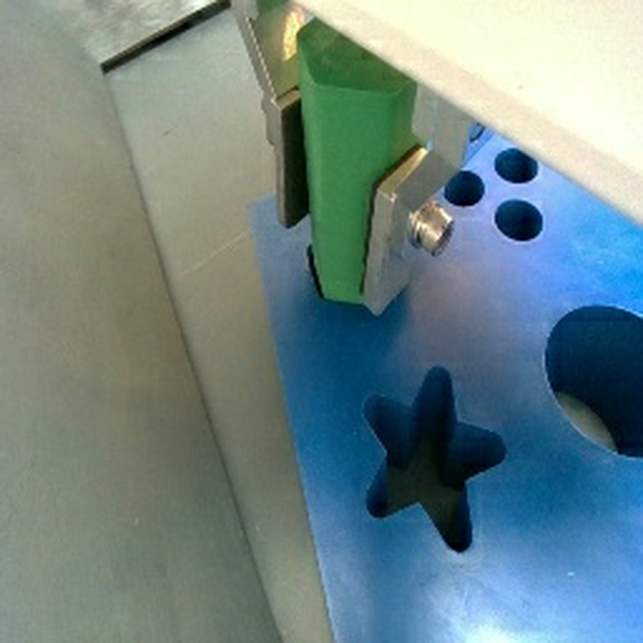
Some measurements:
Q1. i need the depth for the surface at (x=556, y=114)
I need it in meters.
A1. ~0.061 m.

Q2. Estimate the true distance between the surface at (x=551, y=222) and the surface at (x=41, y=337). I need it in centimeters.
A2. ~22.5 cm.

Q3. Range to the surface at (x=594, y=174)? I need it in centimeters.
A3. ~6.1 cm.

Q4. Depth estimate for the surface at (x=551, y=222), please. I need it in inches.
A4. ~6.9 in.

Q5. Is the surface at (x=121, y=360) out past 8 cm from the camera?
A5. Yes.

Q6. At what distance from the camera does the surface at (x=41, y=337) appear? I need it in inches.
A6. ~6.4 in.

